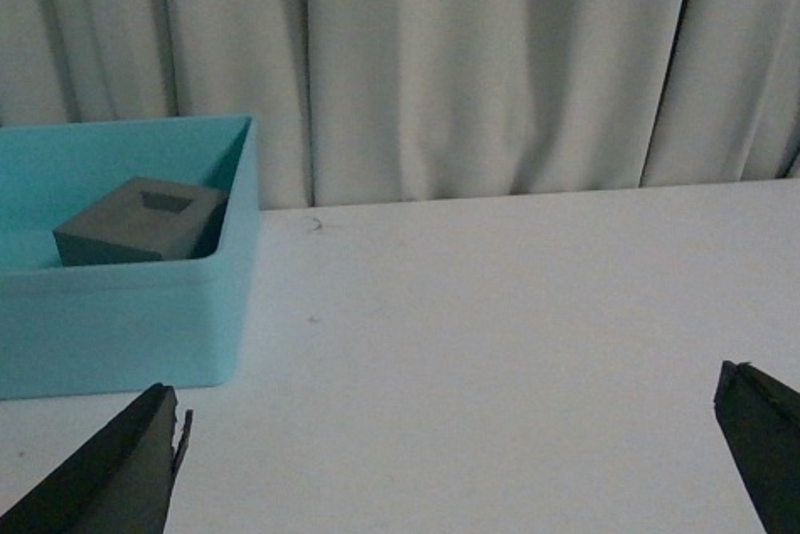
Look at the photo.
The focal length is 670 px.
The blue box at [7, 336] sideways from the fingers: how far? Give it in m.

left: 0.228m

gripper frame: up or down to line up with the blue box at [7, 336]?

down

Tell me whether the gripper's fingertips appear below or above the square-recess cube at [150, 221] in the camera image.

below

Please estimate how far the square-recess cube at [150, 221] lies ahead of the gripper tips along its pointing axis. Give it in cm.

33.3cm

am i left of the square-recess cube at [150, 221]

no

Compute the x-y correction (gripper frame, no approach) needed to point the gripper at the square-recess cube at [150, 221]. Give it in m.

left: 0.159m, then down: 0.153m

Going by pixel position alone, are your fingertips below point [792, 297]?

yes

